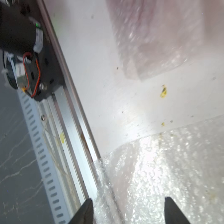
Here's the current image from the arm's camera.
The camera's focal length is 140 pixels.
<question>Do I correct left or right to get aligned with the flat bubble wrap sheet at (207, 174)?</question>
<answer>right</answer>
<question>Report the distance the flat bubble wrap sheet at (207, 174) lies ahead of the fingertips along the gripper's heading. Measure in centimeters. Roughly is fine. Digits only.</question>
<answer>6</answer>
